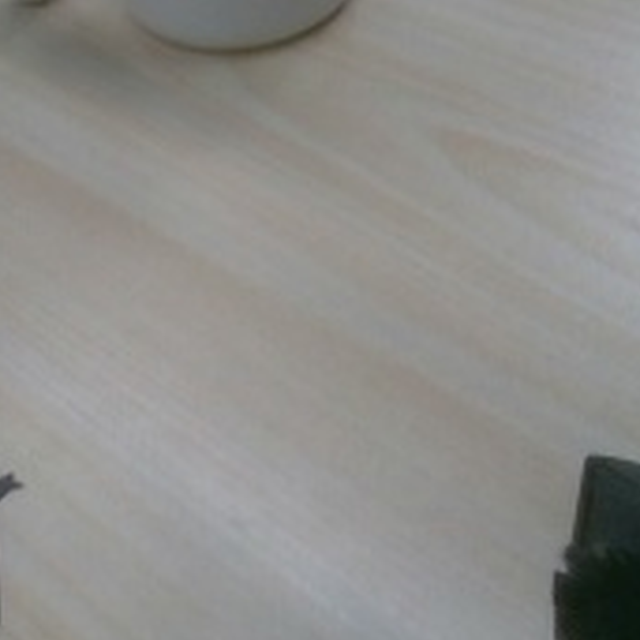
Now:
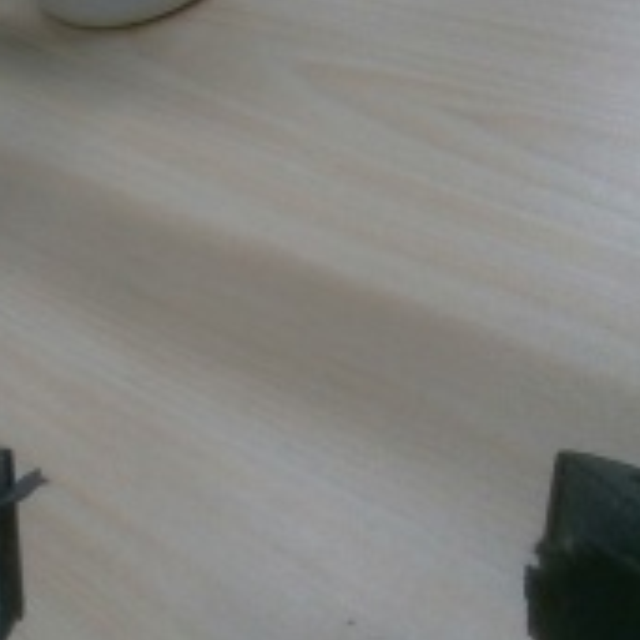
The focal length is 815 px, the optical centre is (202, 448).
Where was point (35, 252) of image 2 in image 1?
[119, 331]
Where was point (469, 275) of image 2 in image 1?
out of view
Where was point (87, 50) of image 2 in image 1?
[185, 76]
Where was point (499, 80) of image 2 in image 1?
out of view
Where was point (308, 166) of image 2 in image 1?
[449, 265]
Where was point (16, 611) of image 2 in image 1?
on the gripper
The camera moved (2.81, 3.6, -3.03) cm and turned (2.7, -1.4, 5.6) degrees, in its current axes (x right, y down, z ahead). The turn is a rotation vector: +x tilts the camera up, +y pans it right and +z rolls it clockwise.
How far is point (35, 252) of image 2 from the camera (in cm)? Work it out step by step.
Same point in image 1: (119, 331)
Lens distortion: small
Corrected for the turn = (119, 331) rotated by (-2.7, 1.4, -5.6) degrees = (130, 378)
Disparity in y = 378 - 252 = 126 px
Pixels from centre = 378 - 448 = -70 px
Depth = (focal length * move down - pixels from centre * move ahead) / disparity = (815 * 3.6 - (-70) * (-3.03)) / 126 = (2934 - 212.1) / 126 = 2721.9 / 126 = 21.6 cm
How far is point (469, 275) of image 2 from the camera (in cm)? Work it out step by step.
Same point in image 1: out of view, so can't triangulate
Estimated depth ≈ 18.3 cm
